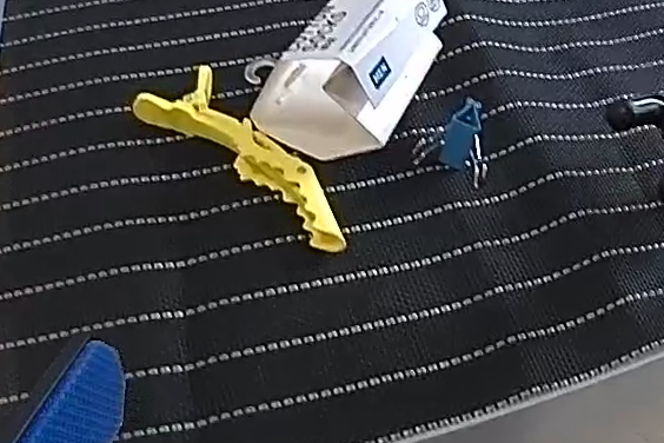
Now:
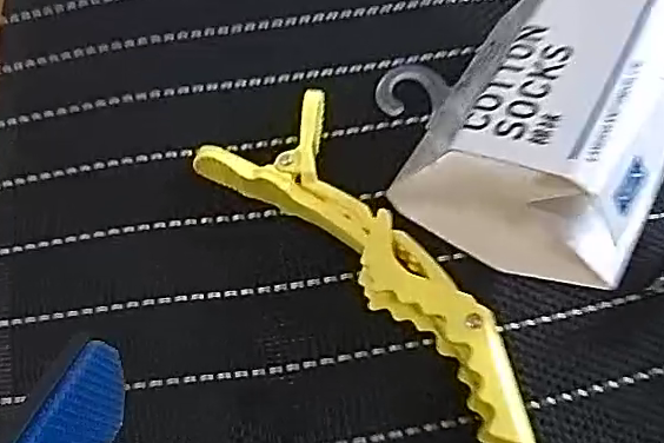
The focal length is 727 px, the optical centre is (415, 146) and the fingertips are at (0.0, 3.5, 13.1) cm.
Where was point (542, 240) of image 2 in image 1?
[337, 119]
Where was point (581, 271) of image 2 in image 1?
[365, 138]
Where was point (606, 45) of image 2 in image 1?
[366, 5]
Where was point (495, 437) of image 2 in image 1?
[317, 235]
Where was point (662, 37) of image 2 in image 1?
out of view
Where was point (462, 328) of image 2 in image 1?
[294, 175]
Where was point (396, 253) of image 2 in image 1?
[255, 142]
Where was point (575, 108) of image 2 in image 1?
[344, 33]
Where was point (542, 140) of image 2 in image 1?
[325, 49]
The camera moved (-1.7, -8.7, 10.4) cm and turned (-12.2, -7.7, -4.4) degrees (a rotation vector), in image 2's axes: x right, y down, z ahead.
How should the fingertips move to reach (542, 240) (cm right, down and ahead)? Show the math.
Match in image 1: (337, 119)
Lens distortion: small
With the camera's turn undone = (337, 119) rotated by (12.2, 7.7, 4.4) degrees = (443, -42)
Shift in y = -42 - 240 = -282 px
Pixels from centre = -42 - 146 = -188 px
Depth = (focal length × move down - pixels from centre × move ahead) / shift = (727 × (-8.7) - (-188) × 10.4) / (-282) = (-6324.9 - (-1955.2)) / (-282) = -4369.7 / (-282) = 15.5 cm
Right of the camera = (x - centre x) × depth / focal length = (542 - 415) × 15.5 / 727 = 2.7 cm
Down from the camera = (y - centre y) × depth / focal length = (240 - 146) × 15.5 / 727 = 2.0 cm
From the fingertips = (right, down, depth) - fingertips = (2.7, 2.0, 15.5) - (0.0, 3.5, 13.1) = (2.7, -1.5, 2.4) cm
If I closed now, would that point be between the fingertips? no
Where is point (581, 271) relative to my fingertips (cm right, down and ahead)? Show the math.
Match in image 1: (365, 138)
Lens distortion: small
With the camera's turn undone = (365, 138) rotated by (12.2, 7.7, 4.4) degrees = (470, -20)
Shift in y = -20 - 271 = -291 px
Pixels from centre = -20 - 146 = -166 px
Depth = (focal length × move down - pixels from centre × move ahead) / shift = (727 × (-8.7) - (-166) × 10.4) / (-291) = (-6324.9 - (-1726.4)) / (-291) = -4598.5 / (-291) = 15.8 cm
Right of the camera = (x - centre x) × depth / focal length = (581 - 415) × 15.8 / 727 = 3.6 cm
Down from the camera = (y - centre y) × depth / focal length = (271 - 146) × 15.8 / 727 = 2.7 cm
From the fingertips = (right, down, depth) - fingertips = (3.6, 2.7, 15.8) - (0.0, 3.5, 13.1) = (3.6, -0.8, 2.7) cm
If I closed now, would that point be between the fingertips? no
